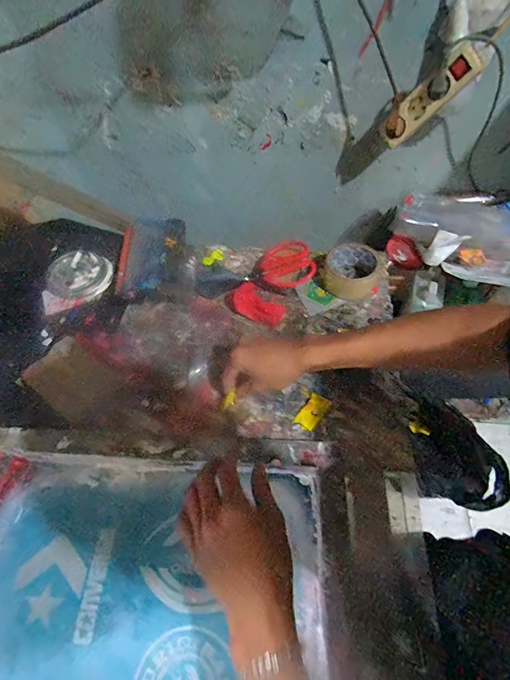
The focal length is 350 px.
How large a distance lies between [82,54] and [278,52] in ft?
1.26

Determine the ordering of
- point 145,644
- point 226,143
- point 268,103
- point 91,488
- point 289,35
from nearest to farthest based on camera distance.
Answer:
point 145,644
point 91,488
point 289,35
point 268,103
point 226,143

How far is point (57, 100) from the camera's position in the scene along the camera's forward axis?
0.74 m

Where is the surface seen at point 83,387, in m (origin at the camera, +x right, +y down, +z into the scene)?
(-0.246, 0.068, 0.499)

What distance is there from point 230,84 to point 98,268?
1.527 ft

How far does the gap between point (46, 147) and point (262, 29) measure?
536 millimetres

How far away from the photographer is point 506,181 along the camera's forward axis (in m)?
0.78

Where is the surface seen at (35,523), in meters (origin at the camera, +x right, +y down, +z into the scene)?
(-0.264, 0.220, 0.419)

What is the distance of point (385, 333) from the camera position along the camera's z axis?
414mm

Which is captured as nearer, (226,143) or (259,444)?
(259,444)

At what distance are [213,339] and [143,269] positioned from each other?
0.15 meters

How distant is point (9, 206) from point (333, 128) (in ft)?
2.29

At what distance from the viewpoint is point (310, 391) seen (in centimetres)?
50.5

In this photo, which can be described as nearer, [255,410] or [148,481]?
[148,481]

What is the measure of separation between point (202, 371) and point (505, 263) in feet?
2.08

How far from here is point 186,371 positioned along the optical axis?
0.53 m

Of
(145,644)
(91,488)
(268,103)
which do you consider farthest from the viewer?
(268,103)

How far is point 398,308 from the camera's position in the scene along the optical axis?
70.6cm

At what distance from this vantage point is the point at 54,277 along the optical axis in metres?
0.61

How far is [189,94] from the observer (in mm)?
738

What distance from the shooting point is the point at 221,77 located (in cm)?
70.3

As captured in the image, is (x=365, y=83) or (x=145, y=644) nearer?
(x=145, y=644)

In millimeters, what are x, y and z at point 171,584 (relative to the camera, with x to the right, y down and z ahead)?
(-92, 269, 385)
